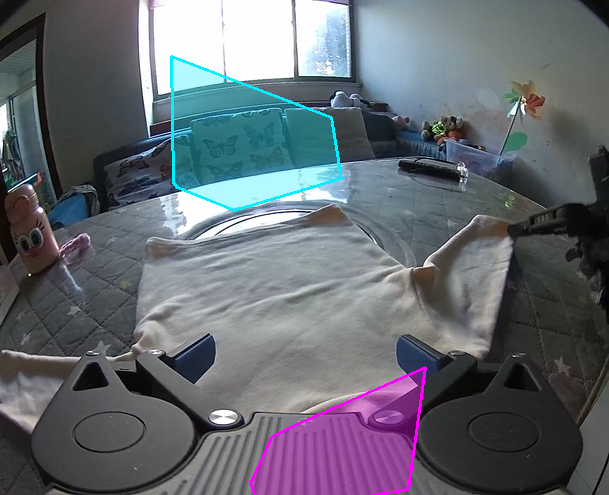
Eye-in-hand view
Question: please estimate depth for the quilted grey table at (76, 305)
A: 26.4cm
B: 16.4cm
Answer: A

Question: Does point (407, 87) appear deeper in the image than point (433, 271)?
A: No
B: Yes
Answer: B

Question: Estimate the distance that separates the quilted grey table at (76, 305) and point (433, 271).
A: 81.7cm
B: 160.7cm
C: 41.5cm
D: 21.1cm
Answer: C

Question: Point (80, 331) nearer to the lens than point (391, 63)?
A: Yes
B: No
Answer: A

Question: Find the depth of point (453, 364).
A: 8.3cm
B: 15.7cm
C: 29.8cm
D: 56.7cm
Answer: A

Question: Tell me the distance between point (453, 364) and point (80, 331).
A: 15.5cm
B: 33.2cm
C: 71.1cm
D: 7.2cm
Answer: B

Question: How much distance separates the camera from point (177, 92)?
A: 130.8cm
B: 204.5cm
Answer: B

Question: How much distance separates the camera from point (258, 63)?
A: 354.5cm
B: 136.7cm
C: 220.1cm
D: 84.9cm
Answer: C

